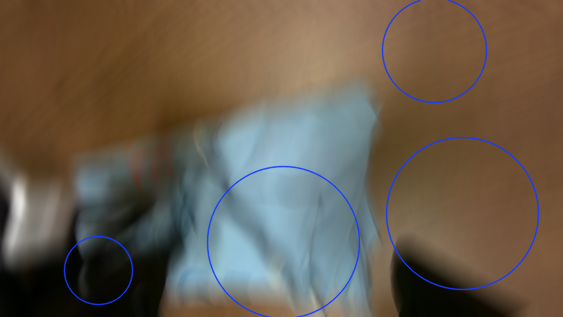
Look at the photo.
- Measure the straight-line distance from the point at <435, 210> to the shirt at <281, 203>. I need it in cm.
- 14.7 cm.
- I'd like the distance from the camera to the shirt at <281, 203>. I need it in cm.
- 28.7 cm.
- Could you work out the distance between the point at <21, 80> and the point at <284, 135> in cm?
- 33.7 cm.
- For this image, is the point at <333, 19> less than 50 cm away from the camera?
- Yep.
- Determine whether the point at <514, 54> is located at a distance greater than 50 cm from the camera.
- Nope.
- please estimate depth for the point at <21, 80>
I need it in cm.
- 34.4 cm.
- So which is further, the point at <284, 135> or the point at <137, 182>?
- The point at <137, 182>.
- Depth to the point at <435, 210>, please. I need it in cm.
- 27.0 cm.
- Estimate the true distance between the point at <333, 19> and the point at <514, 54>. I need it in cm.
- 14.9 cm.
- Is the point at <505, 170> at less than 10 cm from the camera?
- Nope.
